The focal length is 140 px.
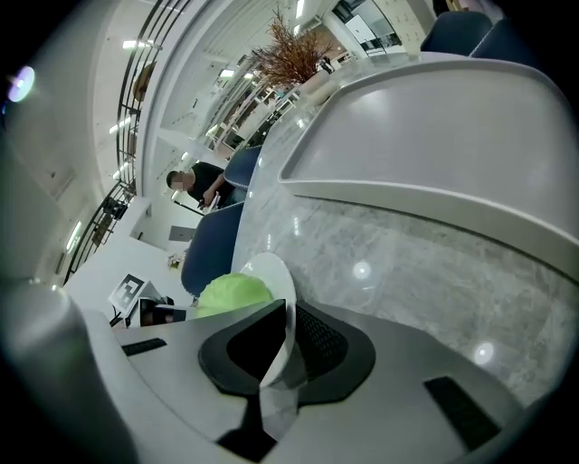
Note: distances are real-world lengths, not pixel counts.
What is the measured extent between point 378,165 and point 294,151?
137mm

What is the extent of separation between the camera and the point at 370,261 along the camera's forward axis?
9.5 centimetres

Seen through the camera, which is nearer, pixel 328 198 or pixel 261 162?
pixel 328 198

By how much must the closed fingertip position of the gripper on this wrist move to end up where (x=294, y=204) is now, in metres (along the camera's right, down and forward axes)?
(0.013, -0.102, 0.094)

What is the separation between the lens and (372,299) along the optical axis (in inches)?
3.30

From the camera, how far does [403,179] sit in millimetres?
85

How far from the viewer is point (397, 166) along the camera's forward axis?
0.302 feet

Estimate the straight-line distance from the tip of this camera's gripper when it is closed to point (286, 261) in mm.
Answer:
64

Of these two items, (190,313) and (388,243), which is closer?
(388,243)

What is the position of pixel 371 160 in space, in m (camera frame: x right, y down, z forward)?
(0.081, -0.077, 0.116)

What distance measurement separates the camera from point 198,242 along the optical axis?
1.282 feet

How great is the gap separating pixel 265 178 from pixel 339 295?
340mm

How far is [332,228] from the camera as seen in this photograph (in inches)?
5.27

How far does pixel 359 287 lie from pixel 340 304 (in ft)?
0.068

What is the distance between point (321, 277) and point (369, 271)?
0.143ft

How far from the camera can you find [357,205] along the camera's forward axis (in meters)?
0.120

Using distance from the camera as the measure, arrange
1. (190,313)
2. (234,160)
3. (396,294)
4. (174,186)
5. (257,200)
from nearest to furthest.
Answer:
(396,294)
(190,313)
(257,200)
(234,160)
(174,186)

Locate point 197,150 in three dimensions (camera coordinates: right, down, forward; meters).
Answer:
(-1.851, -1.725, 2.175)

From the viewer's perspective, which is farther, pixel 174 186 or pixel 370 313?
pixel 174 186

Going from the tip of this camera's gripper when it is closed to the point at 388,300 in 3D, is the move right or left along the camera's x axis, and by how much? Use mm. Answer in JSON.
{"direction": "right", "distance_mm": 73}

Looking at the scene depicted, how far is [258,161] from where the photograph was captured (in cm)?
50.8

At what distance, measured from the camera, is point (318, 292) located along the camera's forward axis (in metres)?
0.118

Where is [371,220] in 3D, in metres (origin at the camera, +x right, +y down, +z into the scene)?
(0.068, -0.014, 0.105)

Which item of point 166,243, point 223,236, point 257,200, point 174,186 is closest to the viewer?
point 257,200

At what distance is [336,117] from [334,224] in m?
0.208

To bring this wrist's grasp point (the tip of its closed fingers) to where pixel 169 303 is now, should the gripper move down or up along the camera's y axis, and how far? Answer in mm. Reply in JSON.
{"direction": "down", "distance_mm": 60}

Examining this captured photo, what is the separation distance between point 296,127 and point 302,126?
0.167 feet
